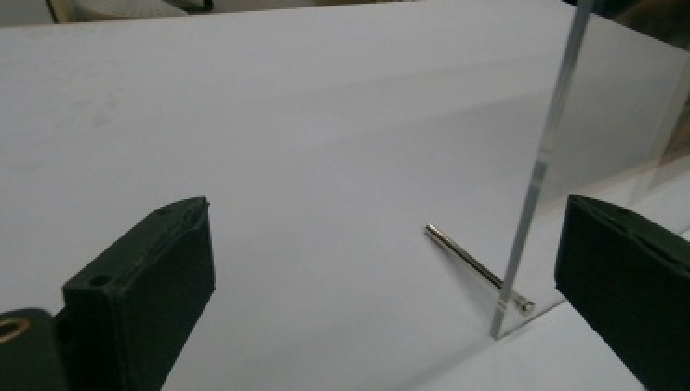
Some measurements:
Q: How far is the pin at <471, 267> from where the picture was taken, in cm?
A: 21.6cm
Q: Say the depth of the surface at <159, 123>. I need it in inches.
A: 11.0in
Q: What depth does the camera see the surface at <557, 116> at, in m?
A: 0.128m
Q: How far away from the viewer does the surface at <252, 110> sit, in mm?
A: 306mm
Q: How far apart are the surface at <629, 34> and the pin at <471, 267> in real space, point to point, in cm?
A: 12.8cm
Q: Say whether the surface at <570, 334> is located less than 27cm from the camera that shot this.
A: yep
